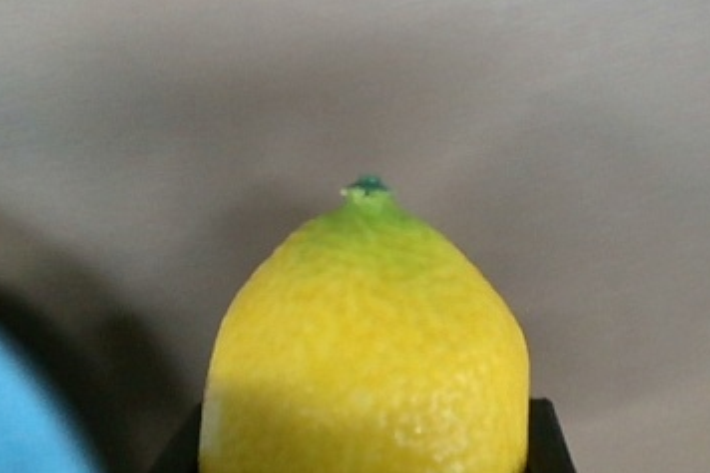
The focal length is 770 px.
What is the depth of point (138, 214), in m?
0.21
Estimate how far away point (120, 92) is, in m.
0.20
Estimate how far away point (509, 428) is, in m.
0.13
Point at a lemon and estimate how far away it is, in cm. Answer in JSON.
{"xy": [367, 400], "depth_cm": 11.9}
